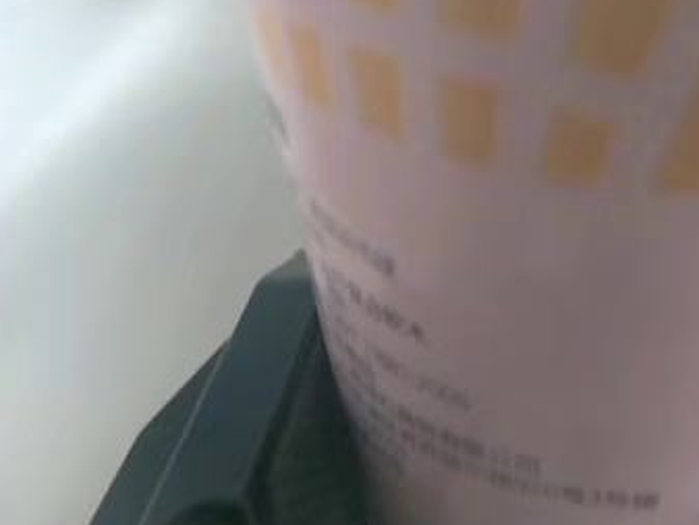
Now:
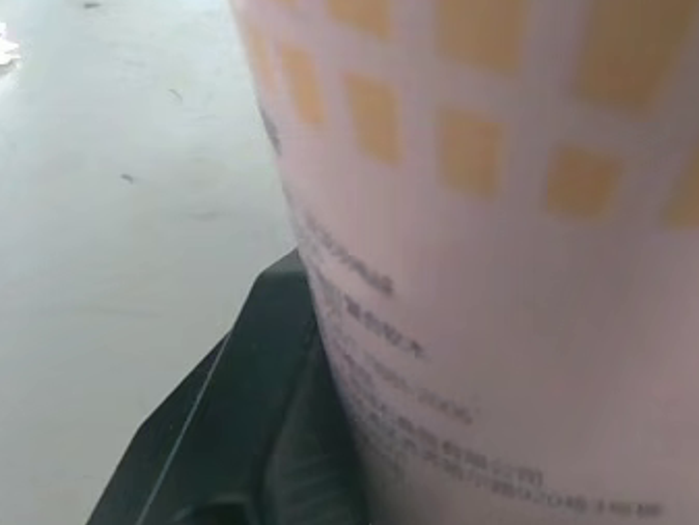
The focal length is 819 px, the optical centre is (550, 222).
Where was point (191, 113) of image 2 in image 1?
hidden
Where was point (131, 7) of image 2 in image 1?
out of view
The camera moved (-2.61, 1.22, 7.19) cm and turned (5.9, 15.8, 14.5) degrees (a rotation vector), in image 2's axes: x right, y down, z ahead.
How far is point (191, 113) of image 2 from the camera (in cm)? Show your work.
Same point in image 1: hidden, so can't triangulate
Depth: about 18.5 cm
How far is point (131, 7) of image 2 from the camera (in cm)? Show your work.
Same point in image 1: out of view, so can't triangulate
Depth: about 22.6 cm
